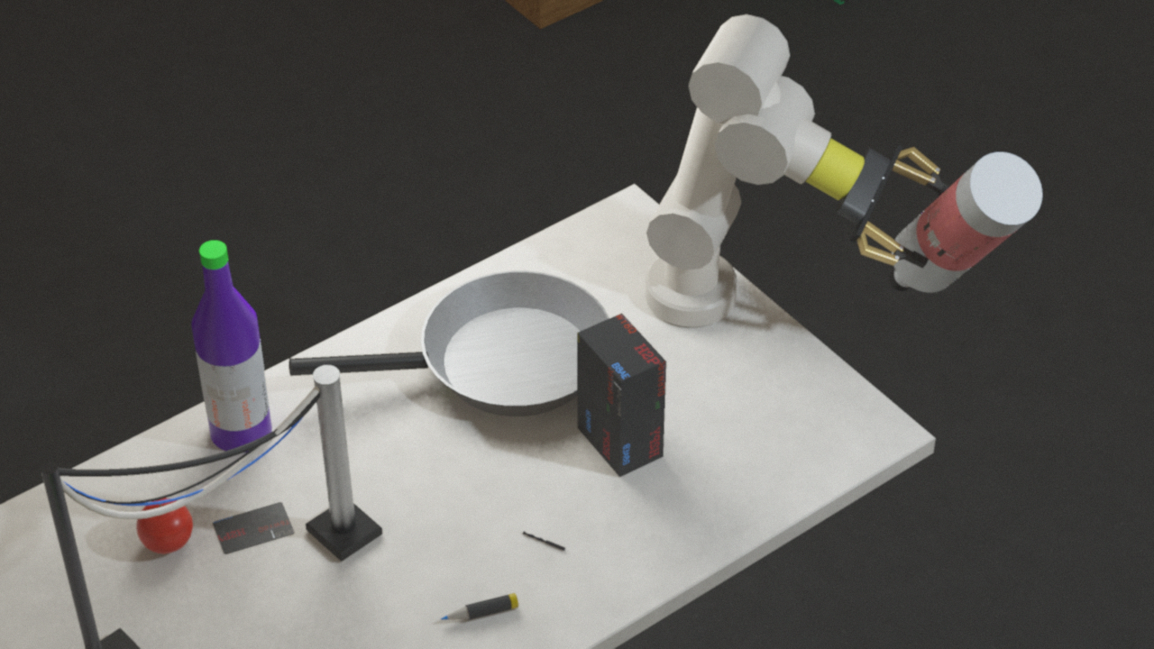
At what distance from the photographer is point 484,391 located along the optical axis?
9.323ft

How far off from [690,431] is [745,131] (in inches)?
15.25

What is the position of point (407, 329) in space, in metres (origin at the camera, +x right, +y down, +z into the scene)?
(-0.217, 0.006, 2.927)

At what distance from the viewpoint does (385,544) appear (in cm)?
267.0

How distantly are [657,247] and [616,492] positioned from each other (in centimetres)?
33.1

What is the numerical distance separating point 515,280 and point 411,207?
1444 mm

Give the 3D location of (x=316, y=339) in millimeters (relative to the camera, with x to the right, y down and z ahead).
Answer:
(-467, 27, 4101)

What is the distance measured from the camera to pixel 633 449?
2.723 meters

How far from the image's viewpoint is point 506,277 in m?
2.937

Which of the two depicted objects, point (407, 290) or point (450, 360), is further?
point (407, 290)

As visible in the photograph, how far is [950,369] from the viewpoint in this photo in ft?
13.262

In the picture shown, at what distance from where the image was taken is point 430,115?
4551 mm

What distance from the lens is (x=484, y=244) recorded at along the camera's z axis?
427.9 centimetres

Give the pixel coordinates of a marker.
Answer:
(485, 607)

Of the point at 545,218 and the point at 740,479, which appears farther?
the point at 545,218

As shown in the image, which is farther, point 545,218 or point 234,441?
point 545,218

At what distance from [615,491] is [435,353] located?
1.011ft

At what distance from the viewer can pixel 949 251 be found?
2.667 m

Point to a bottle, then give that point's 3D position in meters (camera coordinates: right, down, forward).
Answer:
[229, 357], at (-0.405, 0.038, 2.660)
